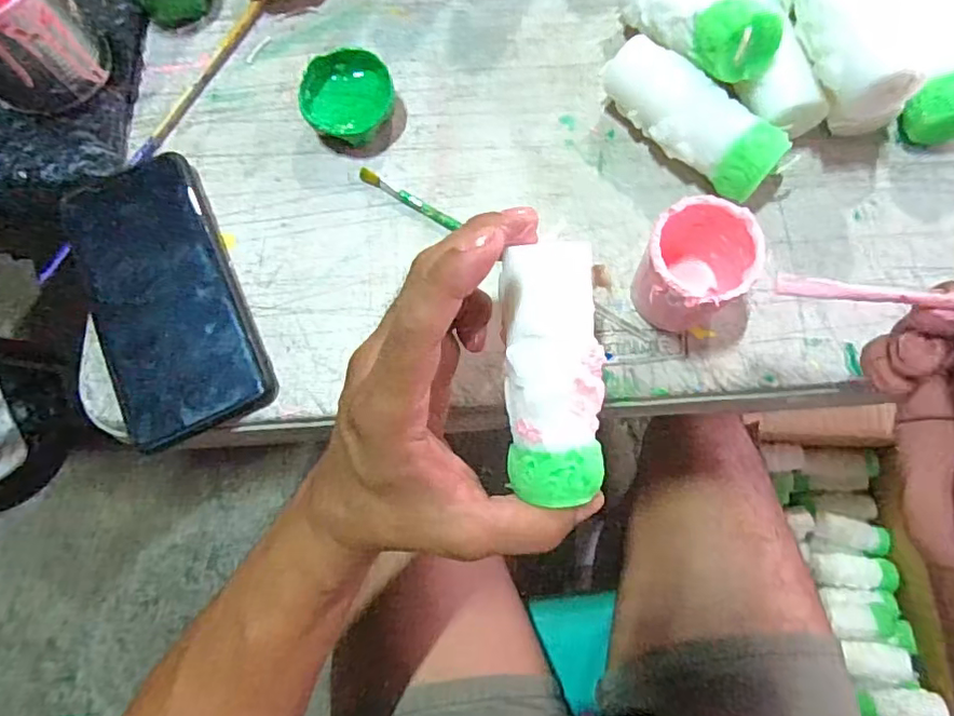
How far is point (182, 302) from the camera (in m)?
0.329
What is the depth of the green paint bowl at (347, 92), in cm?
36.4
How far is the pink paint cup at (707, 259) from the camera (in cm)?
30.3
